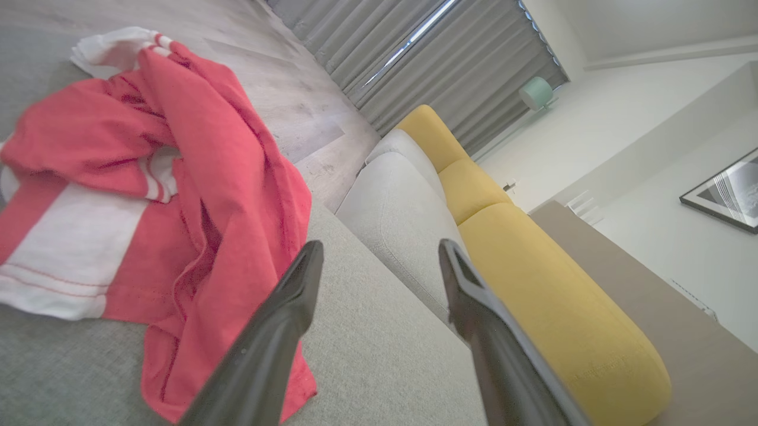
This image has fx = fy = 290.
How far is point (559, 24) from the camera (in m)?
2.936
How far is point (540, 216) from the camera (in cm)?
179.2
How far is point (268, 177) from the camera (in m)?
0.201
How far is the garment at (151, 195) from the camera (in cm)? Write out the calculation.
True size: about 16.2 cm
Endpoints: (64, 318), (235, 77)
Size in the image = sqrt((235 - 64)^2 + (318 - 77)^2) = 296 px
Depth = focal length * true size / size in the image = 290 * 16.2 / 296 = 15.9 cm
